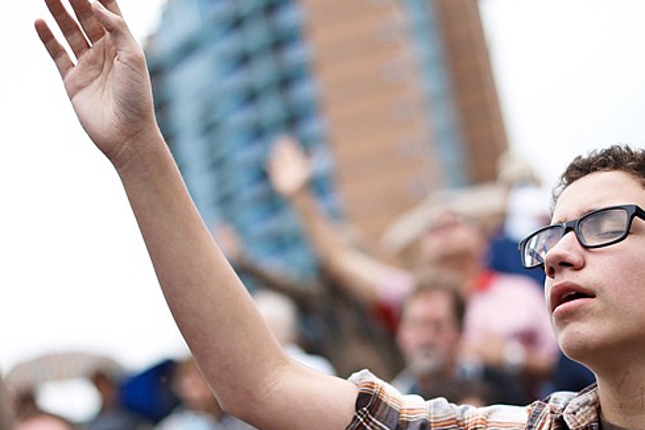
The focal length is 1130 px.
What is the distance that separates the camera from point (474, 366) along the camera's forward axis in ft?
13.2

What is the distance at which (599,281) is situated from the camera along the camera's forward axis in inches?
74.7

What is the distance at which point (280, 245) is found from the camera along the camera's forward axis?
4252 centimetres

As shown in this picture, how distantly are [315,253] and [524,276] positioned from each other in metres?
1.68

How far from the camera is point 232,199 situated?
143 ft

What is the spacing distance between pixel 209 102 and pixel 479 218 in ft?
117

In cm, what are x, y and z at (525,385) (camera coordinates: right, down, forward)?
(75, 63, 417)

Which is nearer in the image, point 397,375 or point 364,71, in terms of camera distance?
point 397,375

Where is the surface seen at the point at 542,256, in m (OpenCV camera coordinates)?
(0.39, 0.07, 2.01)

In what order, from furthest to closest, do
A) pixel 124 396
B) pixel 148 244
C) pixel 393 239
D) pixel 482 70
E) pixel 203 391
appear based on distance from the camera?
pixel 482 70 > pixel 393 239 > pixel 124 396 > pixel 203 391 > pixel 148 244

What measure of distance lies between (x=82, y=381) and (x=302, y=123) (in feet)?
117

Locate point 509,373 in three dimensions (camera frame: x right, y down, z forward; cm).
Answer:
(68, 58, 408)

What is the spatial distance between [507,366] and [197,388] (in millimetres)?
2097

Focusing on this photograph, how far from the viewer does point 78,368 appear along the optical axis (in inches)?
315

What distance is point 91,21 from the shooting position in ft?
6.66

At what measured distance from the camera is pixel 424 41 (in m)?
46.8

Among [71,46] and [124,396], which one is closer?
[71,46]

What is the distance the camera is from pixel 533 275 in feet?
16.0

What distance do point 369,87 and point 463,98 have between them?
27.4 ft

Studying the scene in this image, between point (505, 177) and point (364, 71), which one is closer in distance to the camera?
point (505, 177)

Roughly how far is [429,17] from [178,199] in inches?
1819

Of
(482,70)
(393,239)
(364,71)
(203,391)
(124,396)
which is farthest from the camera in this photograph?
(482,70)

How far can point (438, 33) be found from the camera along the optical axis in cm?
4793
